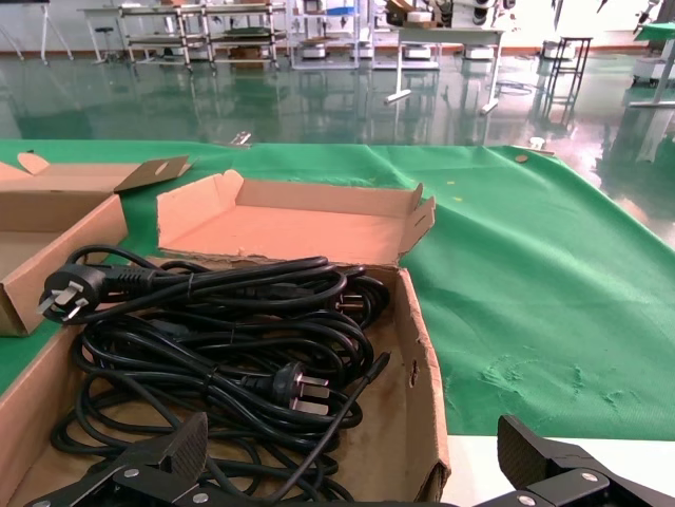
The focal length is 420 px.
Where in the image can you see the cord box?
[422, 423]

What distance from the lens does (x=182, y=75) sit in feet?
14.991

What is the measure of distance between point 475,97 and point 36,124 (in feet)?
11.919

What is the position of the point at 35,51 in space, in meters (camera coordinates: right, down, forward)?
(-3.883, -2.606, 5.217)

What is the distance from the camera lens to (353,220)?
0.483m

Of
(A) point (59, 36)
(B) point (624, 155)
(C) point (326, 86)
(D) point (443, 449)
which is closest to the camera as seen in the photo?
(D) point (443, 449)

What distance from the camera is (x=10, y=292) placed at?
0.321 m

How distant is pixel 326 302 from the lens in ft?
1.006

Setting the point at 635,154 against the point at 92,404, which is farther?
the point at 635,154

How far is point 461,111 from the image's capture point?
323.9 cm

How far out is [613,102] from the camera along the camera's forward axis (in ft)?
10.875

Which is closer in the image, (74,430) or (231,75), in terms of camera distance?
(74,430)

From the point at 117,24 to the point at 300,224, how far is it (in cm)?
597.3

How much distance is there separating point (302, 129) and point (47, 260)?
9.318ft

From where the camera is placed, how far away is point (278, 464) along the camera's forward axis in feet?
0.782

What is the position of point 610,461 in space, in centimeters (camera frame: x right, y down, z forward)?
(15.7, 11.9, 23.8)

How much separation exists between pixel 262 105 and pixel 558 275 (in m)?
3.545

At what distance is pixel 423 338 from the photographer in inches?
10.13
